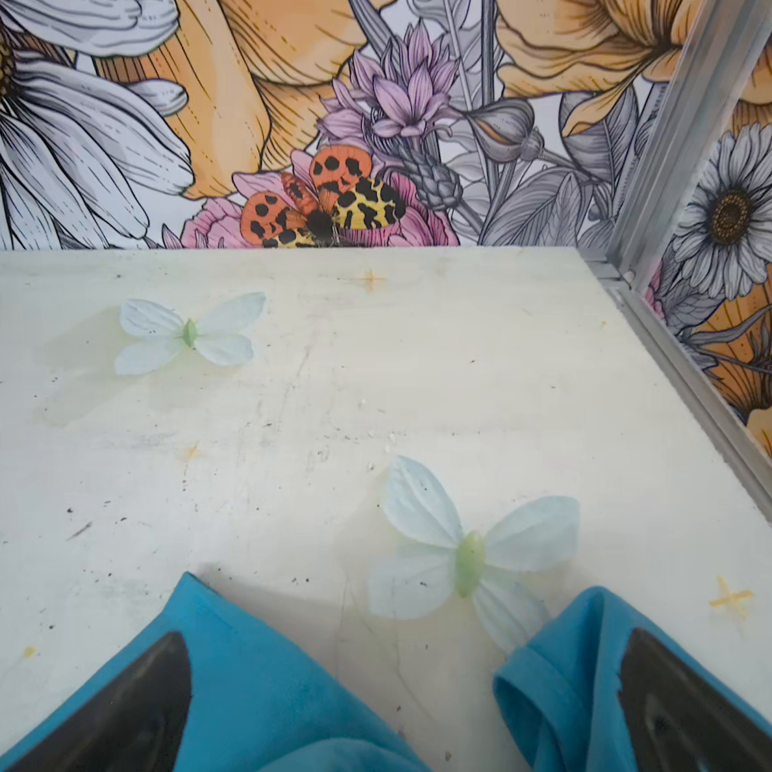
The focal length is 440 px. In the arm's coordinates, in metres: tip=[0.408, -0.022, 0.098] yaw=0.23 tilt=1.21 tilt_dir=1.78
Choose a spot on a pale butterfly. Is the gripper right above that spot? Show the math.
Pale butterfly: pixel (449, 562)
Spot straight below the gripper: (390, 733)
Offset right in the image ≈ 0.028 m
Offset up in the image ≈ 0.064 m
Image right, in the arm's axes = (cos(yaw), sin(yaw)) = (cos(0.23), sin(0.23)) = (0.974, 0.228)
Image up, in the arm's axes = (-sin(yaw), cos(yaw)) = (-0.228, 0.974)
Move = offset right × image right + offset up × image up = 0.028 × (0.974, 0.228) + 0.064 × (-0.228, 0.974) = (0.013, 0.069) m
New position = tip + move = (0.408, -0.022) + (0.013, 0.069) = (0.421, 0.047) m
Length of the move = √(0.013² + 0.069²) = 0.070 m
Lined up (within 0.02 m)? 0.070 ≥ 0.02, so no
